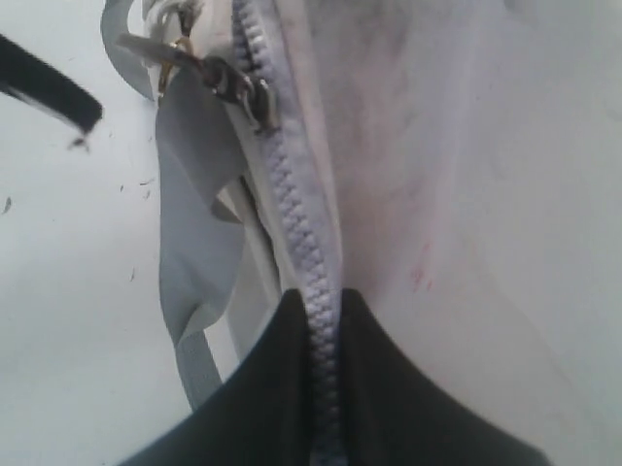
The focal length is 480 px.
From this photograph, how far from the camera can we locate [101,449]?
28.3 centimetres

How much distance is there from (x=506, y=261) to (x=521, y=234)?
0.063ft

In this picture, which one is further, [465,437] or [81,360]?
[81,360]

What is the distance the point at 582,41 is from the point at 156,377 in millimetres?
342

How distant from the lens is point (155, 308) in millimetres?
304

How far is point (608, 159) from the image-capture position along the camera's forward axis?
29.1 cm

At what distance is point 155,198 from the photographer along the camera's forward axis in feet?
1.059

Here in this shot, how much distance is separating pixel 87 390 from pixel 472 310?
0.769 ft

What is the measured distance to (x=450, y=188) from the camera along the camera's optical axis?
29.6 cm

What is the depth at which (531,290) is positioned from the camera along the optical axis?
0.276 meters

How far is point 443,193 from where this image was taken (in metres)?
0.296

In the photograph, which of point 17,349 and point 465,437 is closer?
point 465,437

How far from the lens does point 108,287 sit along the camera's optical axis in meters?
0.309

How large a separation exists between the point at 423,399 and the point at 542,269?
9.38 inches

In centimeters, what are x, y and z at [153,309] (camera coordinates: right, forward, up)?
(-9.9, 30.4, -6.2)

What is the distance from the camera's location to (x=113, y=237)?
12.52 inches

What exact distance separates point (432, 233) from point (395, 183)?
0.126 ft

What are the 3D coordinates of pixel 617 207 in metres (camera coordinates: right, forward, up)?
(0.180, 0.283, 0.002)

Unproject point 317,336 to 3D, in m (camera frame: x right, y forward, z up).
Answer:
(0.001, 0.096, -0.025)

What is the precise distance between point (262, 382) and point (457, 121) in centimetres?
26.3
